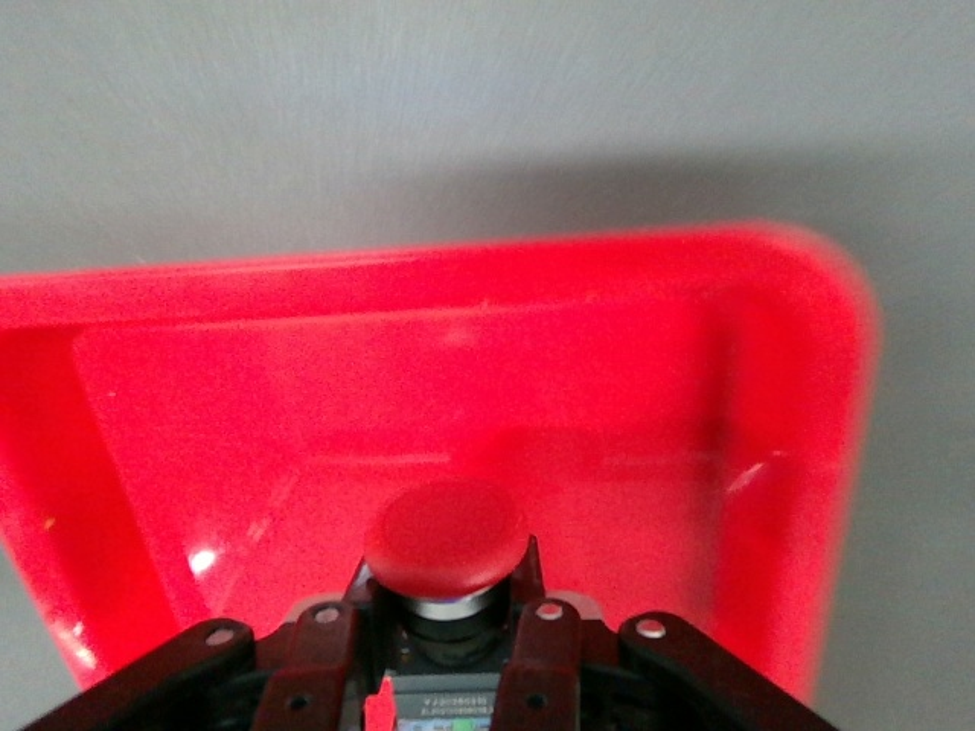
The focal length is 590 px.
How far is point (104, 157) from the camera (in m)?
0.170
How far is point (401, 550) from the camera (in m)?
0.129
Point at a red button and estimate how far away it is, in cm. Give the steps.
Pixel: (448, 539)
Edges: (365, 548), (527, 532)
Span in pixels = √((527 - 365)² + (548 - 532)²) = 163 px
Actual span ≈ 3.7 cm
Depth = focal length · actual span / span in pixels = 590 · 3.7 / 163 = 13.4 cm
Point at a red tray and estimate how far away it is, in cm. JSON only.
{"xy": [210, 422], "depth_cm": 20.3}
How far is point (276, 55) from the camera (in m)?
0.156
